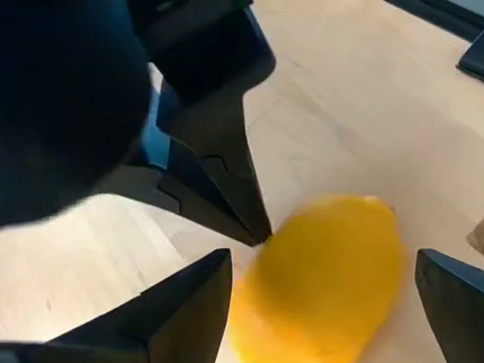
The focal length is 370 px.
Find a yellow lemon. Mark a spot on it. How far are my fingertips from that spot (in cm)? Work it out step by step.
Where the fingertips would meet: at (329, 270), depth ≈ 11.0 cm
Yellow lemon: at (316, 289), depth ≈ 12.1 cm
Ahead = object depth − fingertip depth = 12.1 − 11.0 = 1.1 cm
Right of the fingertips ≈ -0.3 cm
Down from the fingertips ≈ 0.8 cm
Distance = √(ahead² + right² + down²) = √(1.1² + (-0.3)² + 0.8²) = 1.4 cm
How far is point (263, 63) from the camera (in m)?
0.080
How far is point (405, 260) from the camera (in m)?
0.152
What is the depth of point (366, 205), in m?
0.136
